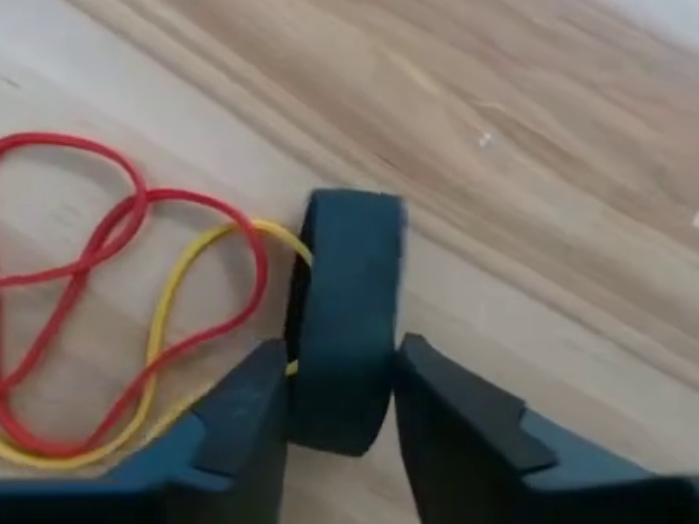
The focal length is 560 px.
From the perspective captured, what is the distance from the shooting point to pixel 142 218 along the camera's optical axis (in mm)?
125

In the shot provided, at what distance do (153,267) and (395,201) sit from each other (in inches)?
2.26

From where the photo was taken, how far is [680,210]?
5.21 inches

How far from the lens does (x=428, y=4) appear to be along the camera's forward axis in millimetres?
128

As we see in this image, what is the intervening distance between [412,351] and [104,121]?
87 mm

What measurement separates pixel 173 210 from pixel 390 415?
69 millimetres

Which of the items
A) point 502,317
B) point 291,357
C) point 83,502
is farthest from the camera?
point 502,317

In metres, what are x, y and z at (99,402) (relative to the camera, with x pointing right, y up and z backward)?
(-0.059, -0.033, -0.127)

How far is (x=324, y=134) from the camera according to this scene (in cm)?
12.8

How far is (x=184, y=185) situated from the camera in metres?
0.126

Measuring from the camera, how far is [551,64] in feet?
0.425

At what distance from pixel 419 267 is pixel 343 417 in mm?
40

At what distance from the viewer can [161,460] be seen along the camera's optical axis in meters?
0.058

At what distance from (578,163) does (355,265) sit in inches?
2.31

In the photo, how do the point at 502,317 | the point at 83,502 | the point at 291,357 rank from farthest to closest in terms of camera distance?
the point at 502,317 → the point at 291,357 → the point at 83,502

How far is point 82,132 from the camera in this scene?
0.125 m

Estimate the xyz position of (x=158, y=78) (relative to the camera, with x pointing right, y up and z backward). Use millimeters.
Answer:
(-44, 42, -125)

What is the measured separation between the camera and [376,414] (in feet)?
0.352

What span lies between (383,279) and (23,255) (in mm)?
84

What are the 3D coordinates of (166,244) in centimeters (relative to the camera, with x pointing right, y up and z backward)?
(-4.2, 0.4, -12.6)

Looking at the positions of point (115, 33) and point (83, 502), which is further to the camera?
point (115, 33)

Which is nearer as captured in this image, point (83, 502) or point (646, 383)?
point (83, 502)
